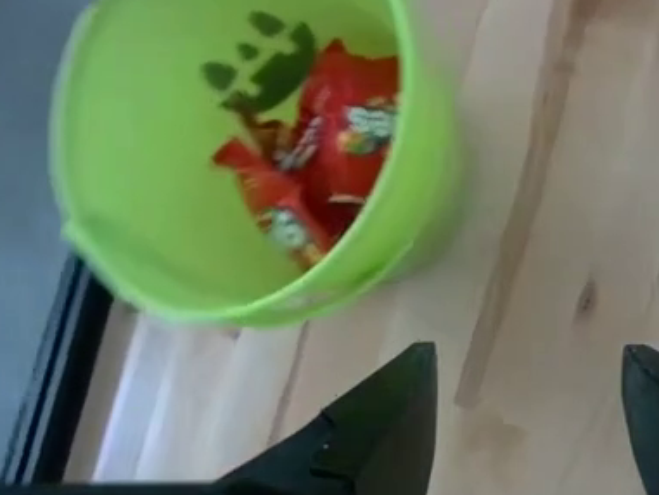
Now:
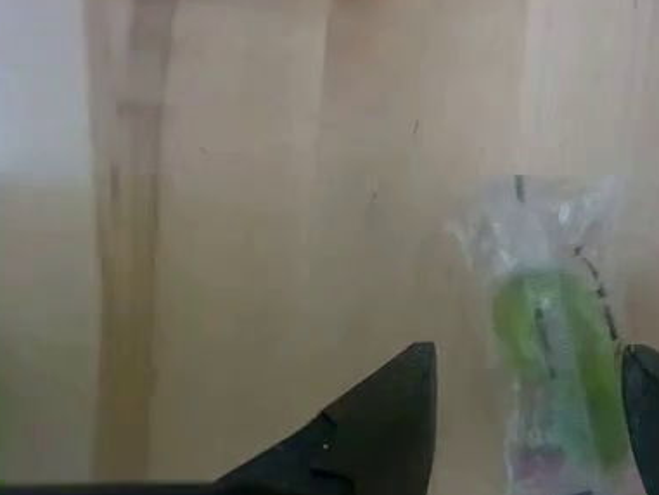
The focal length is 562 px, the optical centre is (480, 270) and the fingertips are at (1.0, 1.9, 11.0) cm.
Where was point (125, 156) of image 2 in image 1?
[552, 87]
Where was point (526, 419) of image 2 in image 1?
out of view
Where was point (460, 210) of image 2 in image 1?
out of view
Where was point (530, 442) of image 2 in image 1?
out of view
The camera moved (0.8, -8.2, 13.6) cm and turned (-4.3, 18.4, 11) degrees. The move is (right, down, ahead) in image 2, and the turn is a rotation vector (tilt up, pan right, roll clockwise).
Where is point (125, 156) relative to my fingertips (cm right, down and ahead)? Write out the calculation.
In image 1: (552, 87)
Lens distortion: small
Without the rotation = (552, 87) rotated by (4.3, -18.4, -11) degrees = (327, 41)
Parallax in x = 327 - 125 = 202 px
Pixels from centre = 327 - 480 = -153 px
Depth = (focal length * move right - pixels from centre * move ahead) / parallax = (562 * 0.8 - (-153) * 13.6) / 202 = (449.6 - (-2080.8)) / 202 = 2530.4 / 202 = 12.5 cm
Right of the camera = (x - centre x) * depth / focal length = (125 - 480) * 12.5 / 562 = -7.9 cm
Down from the camera = (y - centre y) * depth / focal length = (156 - 270) * 12.5 / 562 = -2.5 cm
From the fingertips = (right, down, depth) - fingertips = (-7.9, -2.5, 12.5) - (1.0, 1.9, 11.0) = (-8.9, -4.4, 1.5) cm
Between the fingers? no
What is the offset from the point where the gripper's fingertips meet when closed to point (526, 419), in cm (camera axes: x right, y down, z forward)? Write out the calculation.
In image 1: out of view, so can't triangulate
Estimated depth: about 12.4 cm
Right of the camera = (x - centre x) * depth / focal length = (526 - 480) * 12.4 / 562 = 1.0 cm
Down from the camera = (y - centre y) * depth / focal length = (419 - 270) * 12.4 / 562 = 3.3 cm
From the fingertips = (right, down, depth) - fingertips = (1.0, 3.3, 12.4) - (1.0, 1.9, 11.0) = (0.0, 1.4, 1.4) cm
Between the fingers? no
